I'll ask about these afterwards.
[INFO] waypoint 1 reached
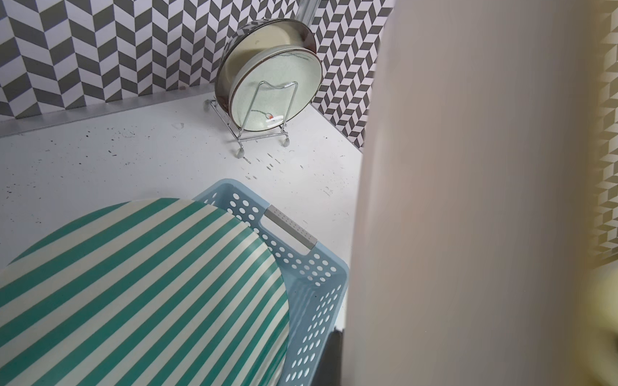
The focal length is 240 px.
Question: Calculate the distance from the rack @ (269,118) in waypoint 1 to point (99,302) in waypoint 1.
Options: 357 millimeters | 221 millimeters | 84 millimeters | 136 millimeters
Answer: 357 millimeters

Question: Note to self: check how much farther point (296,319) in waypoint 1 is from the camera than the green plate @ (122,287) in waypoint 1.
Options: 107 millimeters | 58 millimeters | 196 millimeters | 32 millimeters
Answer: 107 millimeters

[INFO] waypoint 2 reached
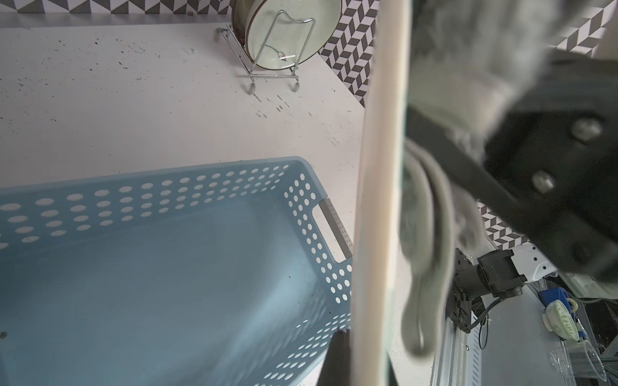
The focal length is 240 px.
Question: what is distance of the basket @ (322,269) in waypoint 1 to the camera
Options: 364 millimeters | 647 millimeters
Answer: 364 millimeters

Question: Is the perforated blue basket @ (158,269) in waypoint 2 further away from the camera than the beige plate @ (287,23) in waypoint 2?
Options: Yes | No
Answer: No

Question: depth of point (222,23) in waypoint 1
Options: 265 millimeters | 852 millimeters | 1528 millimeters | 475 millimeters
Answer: 475 millimeters

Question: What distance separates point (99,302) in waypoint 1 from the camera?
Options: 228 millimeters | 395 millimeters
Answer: 228 millimeters

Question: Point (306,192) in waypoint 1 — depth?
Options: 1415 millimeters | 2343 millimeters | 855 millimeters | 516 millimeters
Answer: 516 millimeters

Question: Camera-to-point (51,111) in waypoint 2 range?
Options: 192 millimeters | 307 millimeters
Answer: 307 millimeters

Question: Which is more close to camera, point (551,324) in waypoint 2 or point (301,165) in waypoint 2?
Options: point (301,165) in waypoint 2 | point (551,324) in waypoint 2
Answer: point (301,165) in waypoint 2

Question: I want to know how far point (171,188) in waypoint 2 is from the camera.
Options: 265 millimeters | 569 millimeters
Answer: 265 millimeters

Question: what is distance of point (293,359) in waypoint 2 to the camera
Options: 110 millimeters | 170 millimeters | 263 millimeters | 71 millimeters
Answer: 263 millimeters

